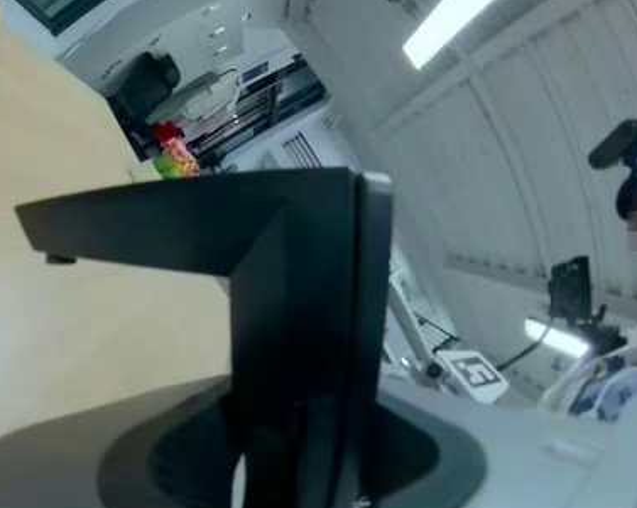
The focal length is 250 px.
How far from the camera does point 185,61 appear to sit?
1.679 meters

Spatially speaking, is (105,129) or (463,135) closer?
(105,129)

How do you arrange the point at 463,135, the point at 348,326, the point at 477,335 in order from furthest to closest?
1. the point at 477,335
2. the point at 463,135
3. the point at 348,326

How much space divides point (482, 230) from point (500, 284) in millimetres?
550

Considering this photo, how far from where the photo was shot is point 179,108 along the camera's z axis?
244.7 centimetres

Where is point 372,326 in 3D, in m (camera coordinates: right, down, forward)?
(0.014, 0.018, 0.063)

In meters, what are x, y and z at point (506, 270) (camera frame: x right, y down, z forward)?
(1.856, 0.161, 2.279)

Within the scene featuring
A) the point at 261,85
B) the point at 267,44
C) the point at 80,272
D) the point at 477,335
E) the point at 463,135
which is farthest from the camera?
the point at 261,85

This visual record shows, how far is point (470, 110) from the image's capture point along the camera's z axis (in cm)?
169.0

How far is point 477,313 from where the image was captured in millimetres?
3090

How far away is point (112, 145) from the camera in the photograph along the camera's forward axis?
57.8cm

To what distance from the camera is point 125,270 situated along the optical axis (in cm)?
37.3

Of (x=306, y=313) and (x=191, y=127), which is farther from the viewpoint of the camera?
(x=191, y=127)

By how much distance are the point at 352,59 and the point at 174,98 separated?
6.490 feet

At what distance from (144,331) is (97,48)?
2.163 metres

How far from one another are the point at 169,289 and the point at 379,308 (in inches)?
21.99

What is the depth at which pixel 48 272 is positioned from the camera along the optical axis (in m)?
0.205

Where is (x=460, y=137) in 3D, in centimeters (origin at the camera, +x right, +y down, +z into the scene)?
(121.4, -97.3, 195.2)

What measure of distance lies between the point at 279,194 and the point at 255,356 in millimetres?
44

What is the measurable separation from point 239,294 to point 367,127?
123.01 inches

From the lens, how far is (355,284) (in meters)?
0.062

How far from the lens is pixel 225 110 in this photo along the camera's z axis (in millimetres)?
3060

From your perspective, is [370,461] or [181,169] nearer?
[370,461]
